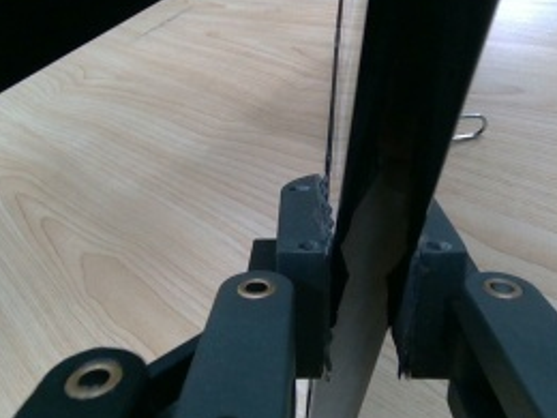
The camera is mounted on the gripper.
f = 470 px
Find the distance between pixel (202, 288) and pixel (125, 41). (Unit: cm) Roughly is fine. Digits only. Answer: 38
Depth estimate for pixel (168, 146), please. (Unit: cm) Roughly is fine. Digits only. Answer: 33
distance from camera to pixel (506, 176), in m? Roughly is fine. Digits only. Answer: 0.22
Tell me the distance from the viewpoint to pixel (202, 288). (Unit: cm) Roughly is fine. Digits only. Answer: 23
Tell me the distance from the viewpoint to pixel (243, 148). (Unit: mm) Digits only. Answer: 299
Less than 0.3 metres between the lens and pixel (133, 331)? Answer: Yes.
